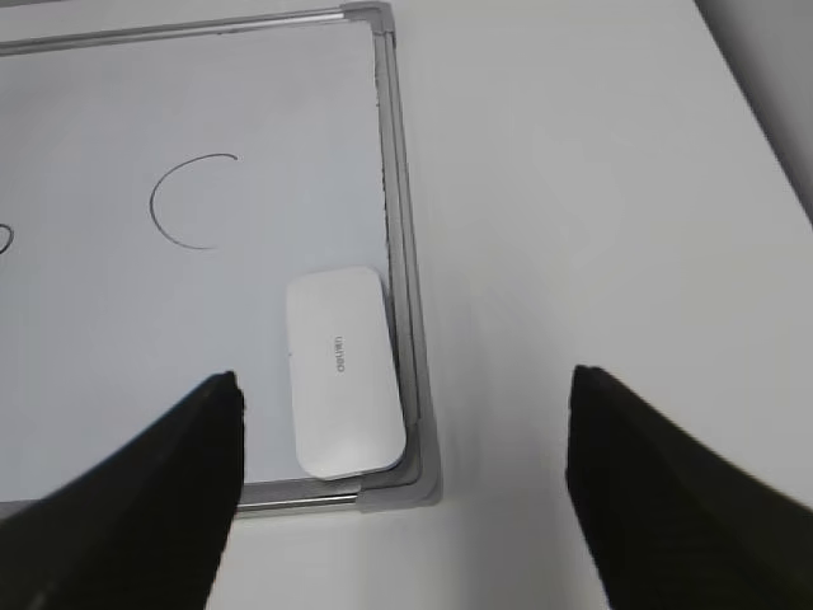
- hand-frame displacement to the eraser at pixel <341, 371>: Left 3.1 centimetres / down 11.2 centimetres / forward 19.0 centimetres
